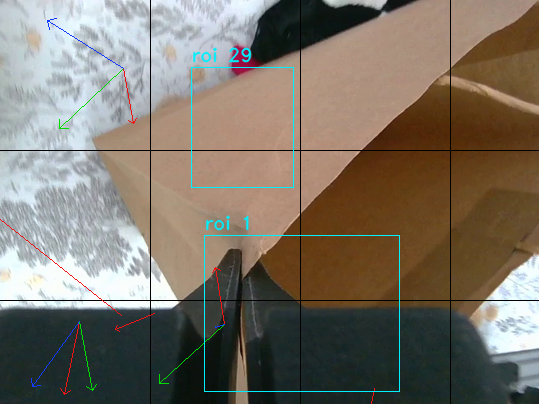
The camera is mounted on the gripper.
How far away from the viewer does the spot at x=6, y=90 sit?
13.7 inches.
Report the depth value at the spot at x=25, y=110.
14.0 inches.
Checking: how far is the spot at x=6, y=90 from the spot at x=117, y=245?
7.6 inches.
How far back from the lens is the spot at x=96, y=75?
15.0 inches.
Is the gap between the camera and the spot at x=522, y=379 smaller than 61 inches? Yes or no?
Yes.
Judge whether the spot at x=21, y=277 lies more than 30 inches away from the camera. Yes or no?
No.
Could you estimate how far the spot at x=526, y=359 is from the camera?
25.8 inches.
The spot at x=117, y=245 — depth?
15.4 inches.
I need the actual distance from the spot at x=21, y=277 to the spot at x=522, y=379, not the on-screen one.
31.3 inches.
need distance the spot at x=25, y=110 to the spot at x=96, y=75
3.1 inches.
